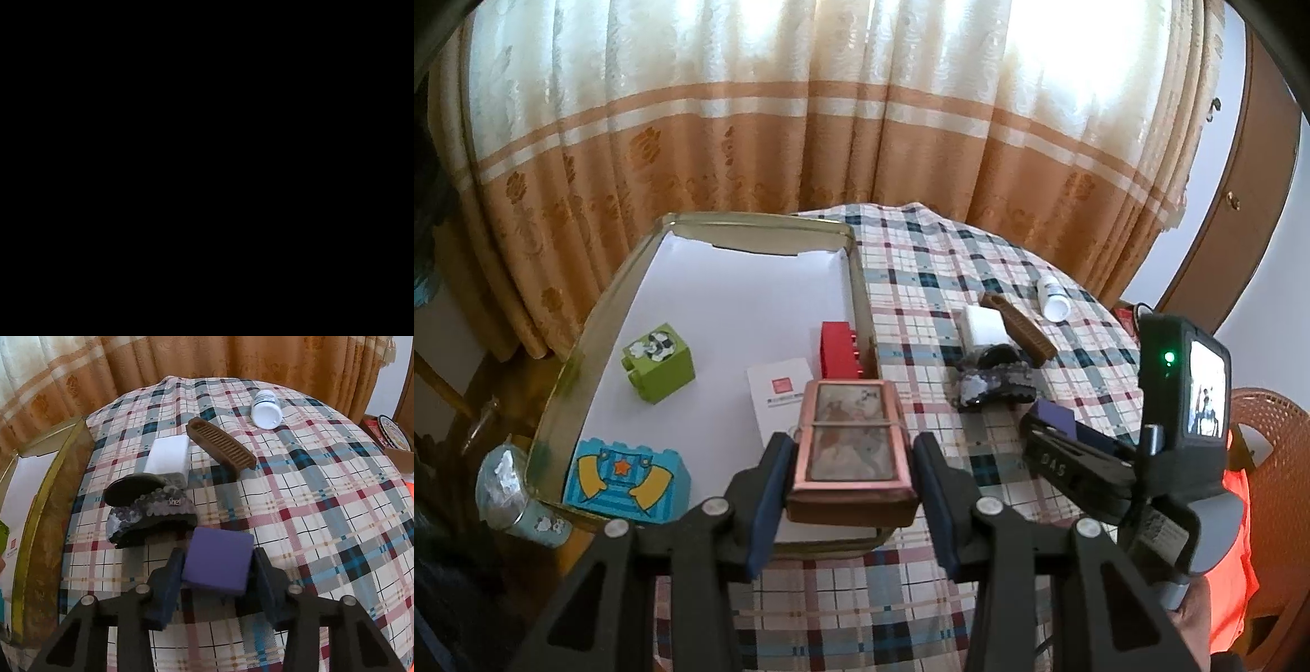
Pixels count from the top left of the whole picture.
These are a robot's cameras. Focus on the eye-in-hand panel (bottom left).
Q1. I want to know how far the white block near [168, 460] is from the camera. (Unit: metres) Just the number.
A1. 0.161

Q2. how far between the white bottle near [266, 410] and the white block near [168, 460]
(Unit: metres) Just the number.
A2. 0.118

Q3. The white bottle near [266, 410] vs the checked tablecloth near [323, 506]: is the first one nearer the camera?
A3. nope

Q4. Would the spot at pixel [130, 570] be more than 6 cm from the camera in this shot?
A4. yep

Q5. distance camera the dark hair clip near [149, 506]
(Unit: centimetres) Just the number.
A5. 12.4

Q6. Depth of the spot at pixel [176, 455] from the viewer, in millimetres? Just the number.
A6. 164

